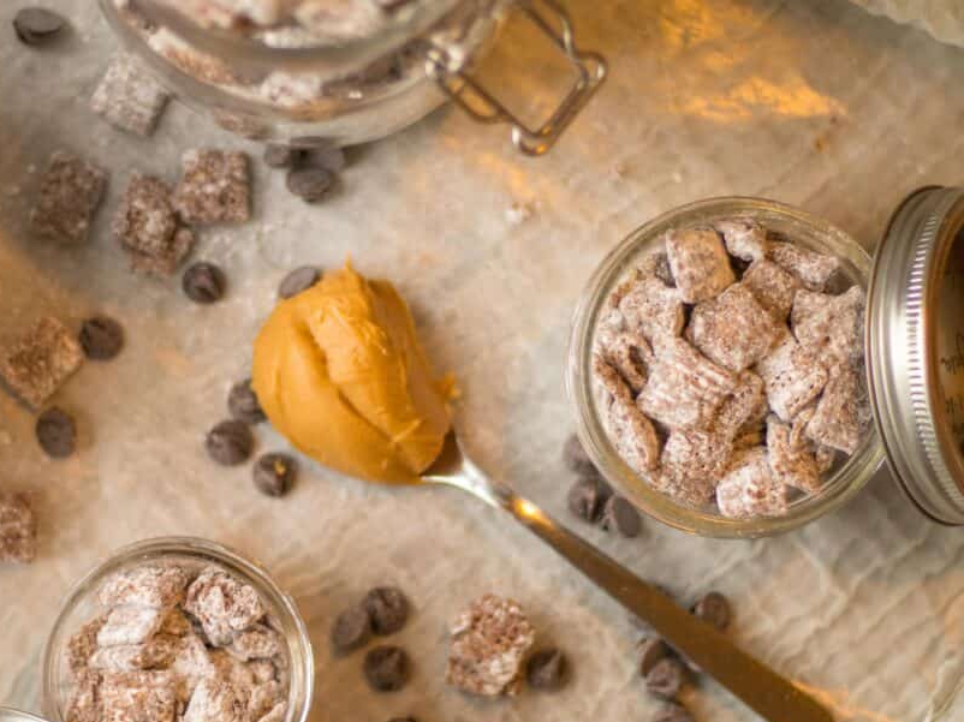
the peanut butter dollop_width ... 3.7 cm
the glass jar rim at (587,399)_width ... 7.2 cm
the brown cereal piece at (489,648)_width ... 1.7 cm
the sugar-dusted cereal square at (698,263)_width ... 1.6 cm
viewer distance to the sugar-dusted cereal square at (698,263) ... 37.1 cm
